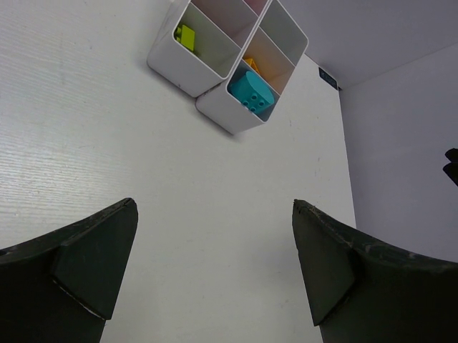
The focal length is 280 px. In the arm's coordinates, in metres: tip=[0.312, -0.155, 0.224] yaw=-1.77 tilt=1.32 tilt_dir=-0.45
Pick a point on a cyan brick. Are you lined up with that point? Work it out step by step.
Cyan brick: at (251, 91)
Spot straight below the gripper: (79, 236)
Error right in the image ≈ 0.161 m
Error up in the image ≈ 0.205 m
Image right, in the arm's axes = (cos(yaw), sin(yaw)) = (cos(-1.77), sin(-1.77)) = (-0.198, -0.980)
Image up, in the arm's axes = (-sin(yaw), cos(yaw)) = (0.980, -0.198)
Move = error right × image right + error up × image up = 0.161 × (-0.198, -0.980) + 0.205 × (0.980, -0.198) = (0.169, -0.198) m
Goal = tip + move = (0.312, -0.155) + (0.169, -0.198) = (0.481, -0.353) m
Distance to move = √(0.169² + (-0.198)²) = 0.260 m
Lined up (within 0.02 m)? 0.260 ≥ 0.02, so no
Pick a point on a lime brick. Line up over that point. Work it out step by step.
Lime brick: at (186, 36)
Spot straight below the gripper: (79, 236)
Error right in the image ≈ 0.063 m
Error up in the image ≈ 0.250 m
Image right, in the arm's axes = (cos(yaw), sin(yaw)) = (cos(-1.77), sin(-1.77)) = (-0.198, -0.980)
Image up, in the arm's axes = (-sin(yaw), cos(yaw)) = (0.980, -0.198)
Move = error right × image right + error up × image up = 0.063 × (-0.198, -0.980) + 0.250 × (0.980, -0.198) = (0.233, -0.111) m
Goal = tip + move = (0.312, -0.155) + (0.233, -0.111) = (0.545, -0.266) m
Distance to move = √(0.233² + (-0.111)²) = 0.258 m
Lined up before moving (within 0.02 m)? 0.258 ≥ 0.02, so no
